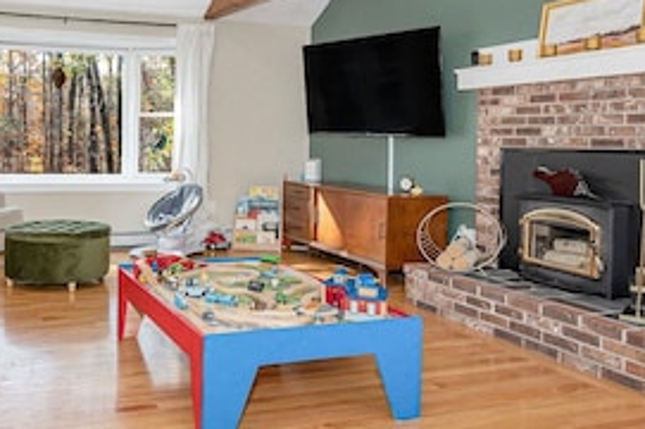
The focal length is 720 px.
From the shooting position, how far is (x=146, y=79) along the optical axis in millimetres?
6420

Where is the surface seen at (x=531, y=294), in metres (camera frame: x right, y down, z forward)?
(1.01, 0.38, 3.90)

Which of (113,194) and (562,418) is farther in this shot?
(113,194)

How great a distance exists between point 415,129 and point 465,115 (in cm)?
39

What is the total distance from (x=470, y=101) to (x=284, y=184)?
84.9 inches

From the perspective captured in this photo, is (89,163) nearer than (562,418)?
No

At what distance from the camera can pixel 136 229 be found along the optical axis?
6.31 metres

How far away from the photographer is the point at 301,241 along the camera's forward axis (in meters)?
6.37

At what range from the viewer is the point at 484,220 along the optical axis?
4.82 m

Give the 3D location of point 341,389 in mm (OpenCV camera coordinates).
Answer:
(54, 702, 3093)

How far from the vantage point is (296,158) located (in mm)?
7001

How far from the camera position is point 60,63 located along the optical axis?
19.8ft

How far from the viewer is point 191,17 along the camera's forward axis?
629 centimetres

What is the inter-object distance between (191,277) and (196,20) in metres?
3.67

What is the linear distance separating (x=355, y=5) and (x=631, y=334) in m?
3.81

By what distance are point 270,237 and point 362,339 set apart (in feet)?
12.1

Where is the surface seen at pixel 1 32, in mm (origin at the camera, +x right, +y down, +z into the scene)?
(-2749, -1554, 5676)

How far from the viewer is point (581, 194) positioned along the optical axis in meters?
4.06

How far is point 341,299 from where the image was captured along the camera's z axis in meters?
2.95

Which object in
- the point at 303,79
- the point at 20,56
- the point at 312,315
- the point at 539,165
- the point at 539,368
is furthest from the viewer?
the point at 303,79

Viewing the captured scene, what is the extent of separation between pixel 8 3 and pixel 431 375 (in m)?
4.52

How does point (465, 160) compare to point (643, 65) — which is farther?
point (465, 160)

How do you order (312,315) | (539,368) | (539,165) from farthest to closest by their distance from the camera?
(539,165)
(539,368)
(312,315)
